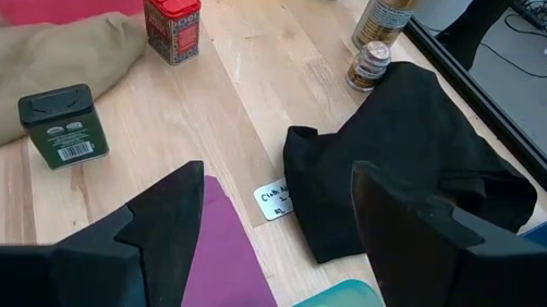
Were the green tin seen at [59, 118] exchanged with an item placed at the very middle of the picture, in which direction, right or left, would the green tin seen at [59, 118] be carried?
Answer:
Right.
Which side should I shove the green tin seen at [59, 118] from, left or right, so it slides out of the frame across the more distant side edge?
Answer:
Left.
